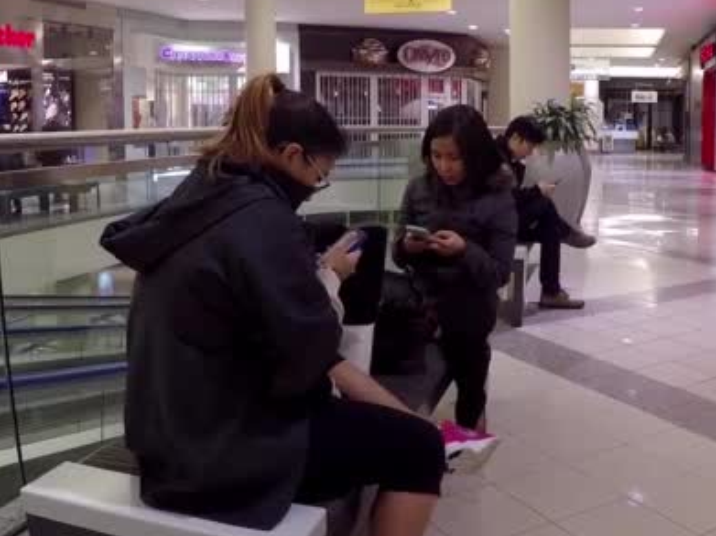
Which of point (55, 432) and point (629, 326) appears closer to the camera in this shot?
point (55, 432)

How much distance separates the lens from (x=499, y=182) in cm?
316

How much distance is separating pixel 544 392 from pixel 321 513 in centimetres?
261

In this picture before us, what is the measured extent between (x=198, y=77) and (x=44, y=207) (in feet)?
50.2

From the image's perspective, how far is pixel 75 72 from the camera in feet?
48.4

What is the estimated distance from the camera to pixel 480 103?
73.3 ft

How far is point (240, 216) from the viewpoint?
4.98 feet

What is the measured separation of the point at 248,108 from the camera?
1687mm

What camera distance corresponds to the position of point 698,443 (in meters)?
3.43

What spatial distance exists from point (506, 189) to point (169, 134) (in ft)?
5.19

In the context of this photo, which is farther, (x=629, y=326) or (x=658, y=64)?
(x=658, y=64)

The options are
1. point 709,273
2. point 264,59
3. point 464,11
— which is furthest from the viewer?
point 464,11

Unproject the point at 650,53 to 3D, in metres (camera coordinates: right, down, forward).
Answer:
(9.14, -6.70, 28.58)

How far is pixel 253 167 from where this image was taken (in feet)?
5.36

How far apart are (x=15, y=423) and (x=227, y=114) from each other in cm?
127

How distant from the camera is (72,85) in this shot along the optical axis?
1479 cm

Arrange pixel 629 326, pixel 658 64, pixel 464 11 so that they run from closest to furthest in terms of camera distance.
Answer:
1. pixel 629 326
2. pixel 464 11
3. pixel 658 64

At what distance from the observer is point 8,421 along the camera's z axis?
2547mm

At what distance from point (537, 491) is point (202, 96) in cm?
1594

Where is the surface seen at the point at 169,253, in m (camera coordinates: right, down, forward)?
(-0.33, -0.03, 1.55)

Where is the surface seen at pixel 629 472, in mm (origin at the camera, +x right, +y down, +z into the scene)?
(925, 701, 3131)

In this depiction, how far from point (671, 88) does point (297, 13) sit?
31.4 m

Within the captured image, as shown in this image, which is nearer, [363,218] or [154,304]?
[154,304]
